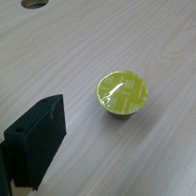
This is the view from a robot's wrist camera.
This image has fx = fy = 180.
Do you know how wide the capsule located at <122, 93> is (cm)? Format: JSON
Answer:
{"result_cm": 5.2}
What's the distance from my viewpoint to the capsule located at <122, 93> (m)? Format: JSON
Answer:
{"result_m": 0.184}
